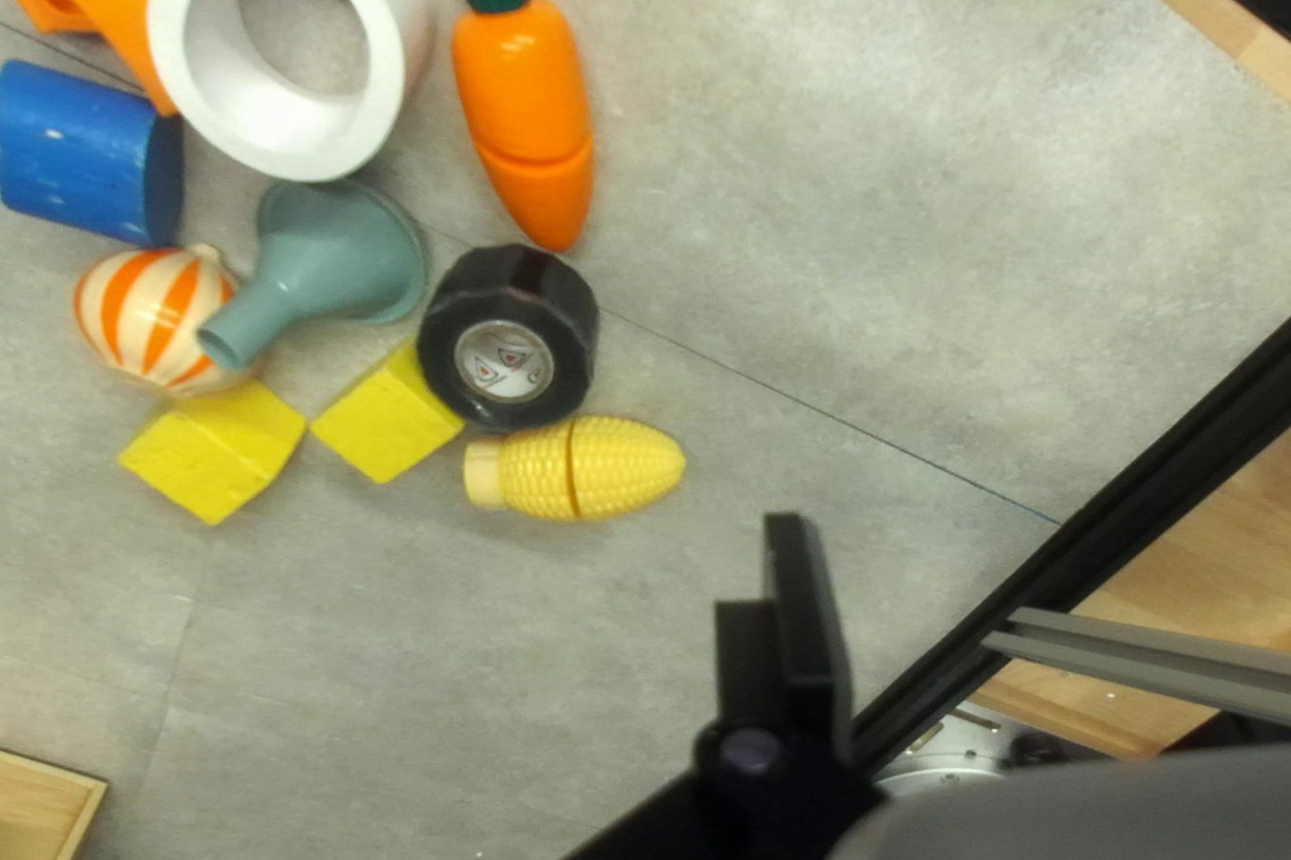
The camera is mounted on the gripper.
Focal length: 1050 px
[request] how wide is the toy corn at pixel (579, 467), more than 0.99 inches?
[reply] yep
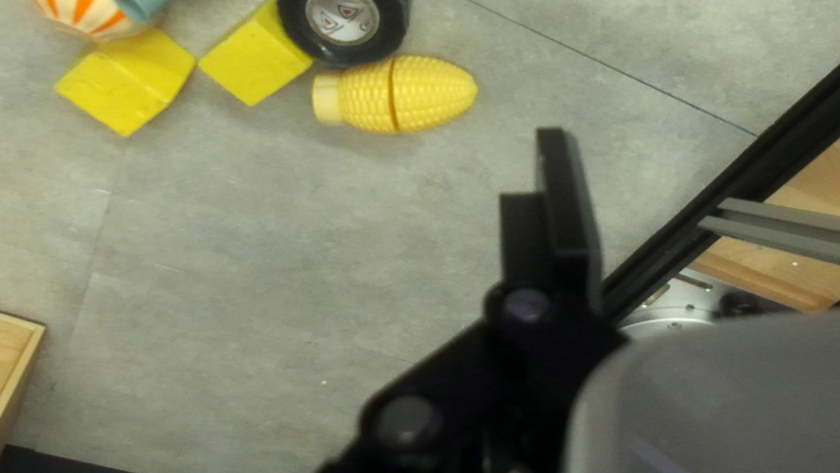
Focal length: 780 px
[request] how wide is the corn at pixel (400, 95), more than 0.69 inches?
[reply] yep
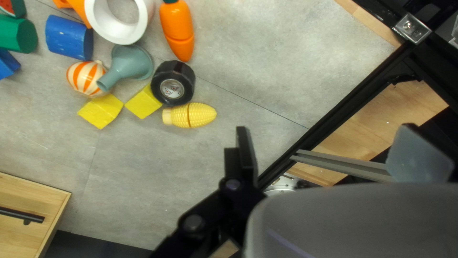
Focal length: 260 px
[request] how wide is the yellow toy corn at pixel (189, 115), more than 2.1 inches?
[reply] nope
